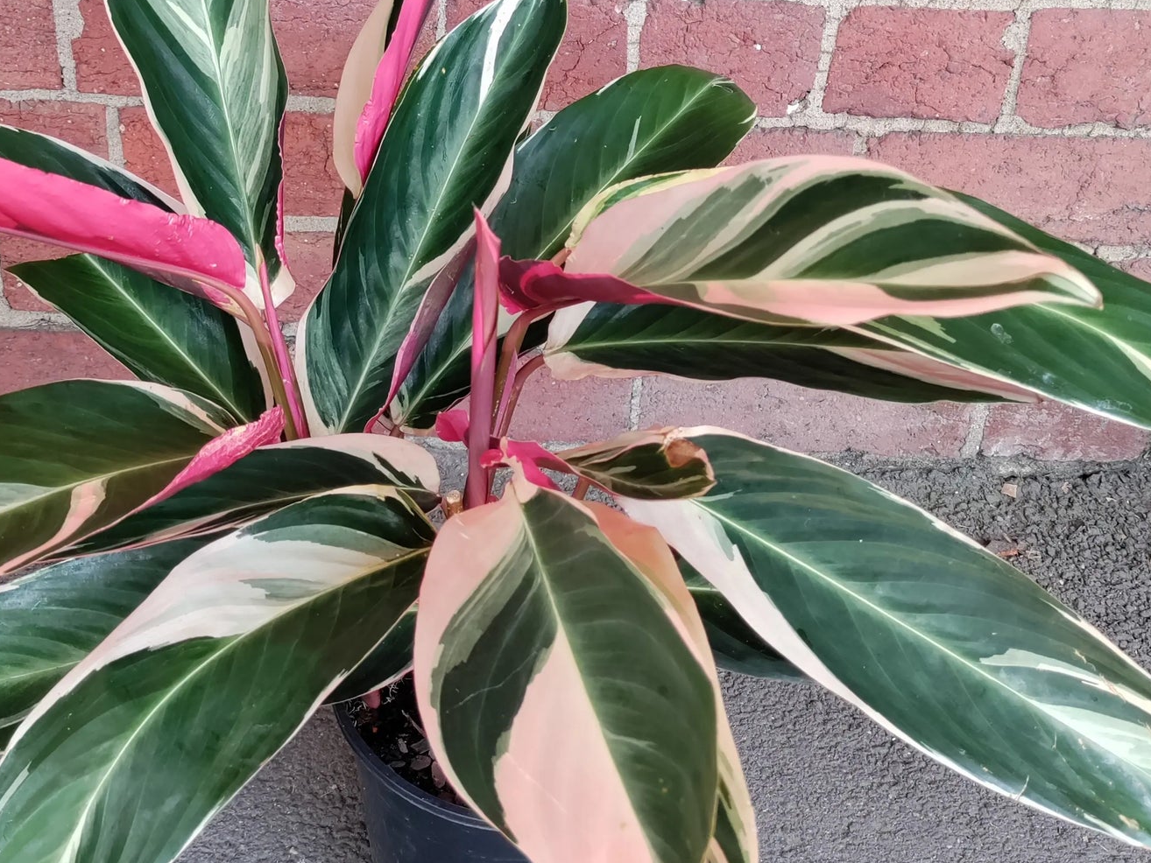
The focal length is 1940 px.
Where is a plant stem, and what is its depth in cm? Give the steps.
Location: (282, 364)
Endpoints: (259, 263), (298, 438)
Span in the image = √((298 − 259)² + (438 − 263)²) = 179 px
True span ≈ 7.9 cm
Distance from the camera = focal length × true span ÷ span in the image = 1940 × 7.9 ÷ 179 = 85.6 cm
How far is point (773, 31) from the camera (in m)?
1.129
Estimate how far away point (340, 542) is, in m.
0.755
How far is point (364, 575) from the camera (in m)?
0.755
